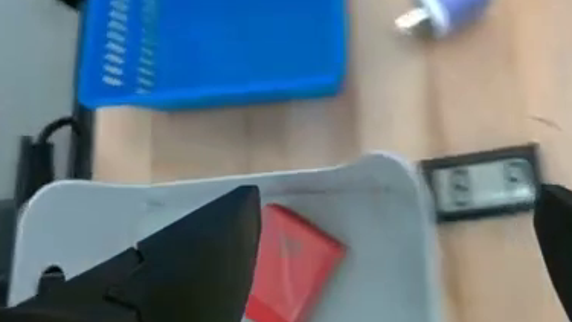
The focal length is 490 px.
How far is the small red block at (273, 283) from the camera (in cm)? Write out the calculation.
Actual size ≈ 5.5 cm
Edges: (254, 320), (308, 222)
Size in pixels = √((308 - 254)² + (320 - 222)²) = 112 px
Depth = focal length × actual size / size in pixels = 490 × 5.5 / 112 = 24.1 cm
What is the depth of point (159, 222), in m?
0.295
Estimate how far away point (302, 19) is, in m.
0.310
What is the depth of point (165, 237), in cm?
7.7
